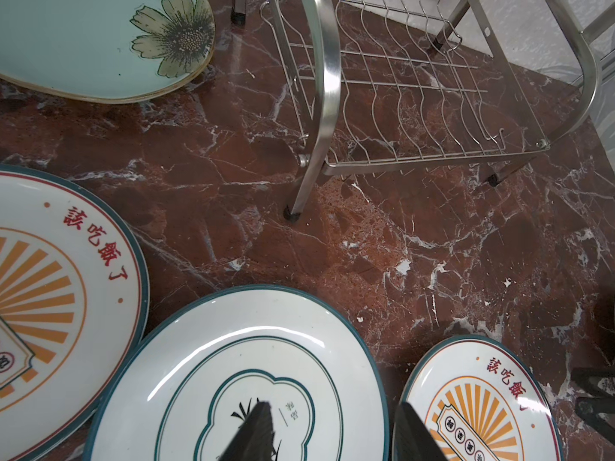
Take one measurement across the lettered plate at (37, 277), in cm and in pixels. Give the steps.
Physical size ≈ 16.9 cm
Opposite edges: (38, 172), (38, 457)
Size in the image = 457 - 172 = 285 px
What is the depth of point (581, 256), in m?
0.455
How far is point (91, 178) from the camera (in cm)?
22.8
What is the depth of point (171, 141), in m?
0.260
